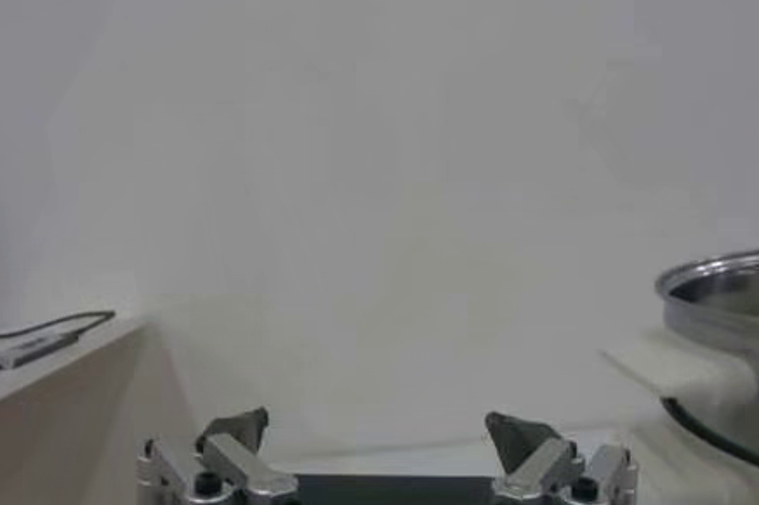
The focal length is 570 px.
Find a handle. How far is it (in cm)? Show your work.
Position in the image: (686, 372)
Edges: (617, 345), (753, 397)
Apparent size = sqrt((753 - 617)**2 + (397 - 345)**2) = 146 px
True size ~ 8.0 cm
Distance from the camera = focal length * true size / apparent size = 570 * 8.0 / 146 = 31.2 cm
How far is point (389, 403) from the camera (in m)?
0.678
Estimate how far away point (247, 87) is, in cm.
65.3
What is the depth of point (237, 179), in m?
0.666
